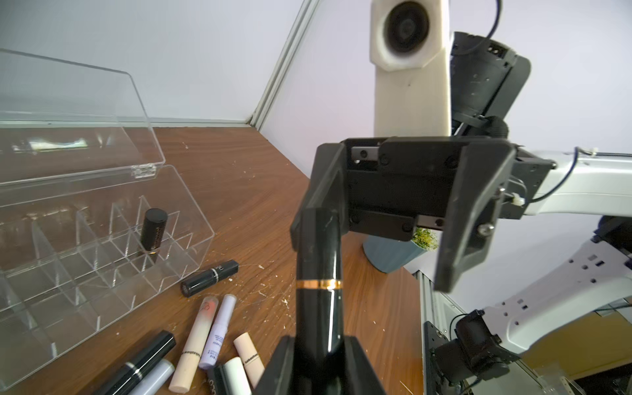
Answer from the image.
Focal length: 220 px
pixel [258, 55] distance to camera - 58.1 cm.
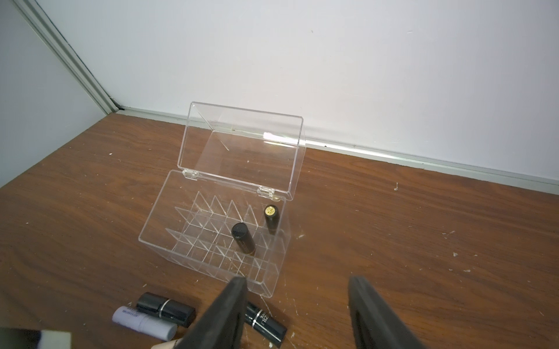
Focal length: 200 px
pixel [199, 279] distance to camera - 29.2 cm.
